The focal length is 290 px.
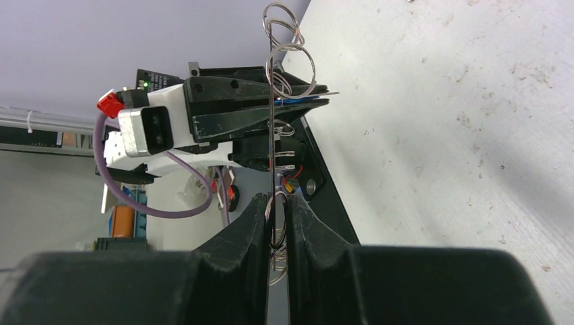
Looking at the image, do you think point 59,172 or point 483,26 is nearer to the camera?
point 483,26

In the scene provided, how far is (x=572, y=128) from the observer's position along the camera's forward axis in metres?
0.24

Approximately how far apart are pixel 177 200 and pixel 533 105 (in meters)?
2.70

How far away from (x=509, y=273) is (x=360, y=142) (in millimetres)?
448

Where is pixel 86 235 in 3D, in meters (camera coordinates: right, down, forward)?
(-1.628, 0.608, 2.392)

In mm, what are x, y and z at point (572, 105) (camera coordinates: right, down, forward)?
(242, -48, 244)

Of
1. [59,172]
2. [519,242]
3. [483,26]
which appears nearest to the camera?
[519,242]

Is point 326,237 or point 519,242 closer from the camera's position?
point 326,237

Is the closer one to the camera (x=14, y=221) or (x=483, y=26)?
(x=483, y=26)

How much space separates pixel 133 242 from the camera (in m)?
2.26

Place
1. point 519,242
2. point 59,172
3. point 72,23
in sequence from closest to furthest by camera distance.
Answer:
point 519,242, point 72,23, point 59,172

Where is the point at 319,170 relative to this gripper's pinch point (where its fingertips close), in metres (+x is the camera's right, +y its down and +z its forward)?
(0.068, -0.003, 0.400)

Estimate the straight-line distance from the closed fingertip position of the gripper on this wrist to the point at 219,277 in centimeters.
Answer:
10.5

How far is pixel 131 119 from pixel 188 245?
7.723ft

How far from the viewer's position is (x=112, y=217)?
2.40 m

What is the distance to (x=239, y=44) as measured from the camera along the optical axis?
0.70 metres

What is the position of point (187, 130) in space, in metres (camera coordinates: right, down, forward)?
(-0.094, -0.031, 0.284)

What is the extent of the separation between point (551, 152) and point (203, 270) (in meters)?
0.33

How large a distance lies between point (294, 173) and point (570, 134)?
0.44 m

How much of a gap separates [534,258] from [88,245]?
9.356ft

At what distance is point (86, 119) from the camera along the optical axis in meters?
0.76

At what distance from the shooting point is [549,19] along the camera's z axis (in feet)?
0.86

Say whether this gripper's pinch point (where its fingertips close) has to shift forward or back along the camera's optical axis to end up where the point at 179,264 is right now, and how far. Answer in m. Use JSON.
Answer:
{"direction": "back", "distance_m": 0.116}

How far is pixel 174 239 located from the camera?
2.38 metres

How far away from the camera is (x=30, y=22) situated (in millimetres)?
563

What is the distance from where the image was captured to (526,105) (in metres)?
0.27

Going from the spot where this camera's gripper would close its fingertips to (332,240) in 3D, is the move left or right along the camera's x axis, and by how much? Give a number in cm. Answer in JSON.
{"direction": "right", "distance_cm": 1.7}
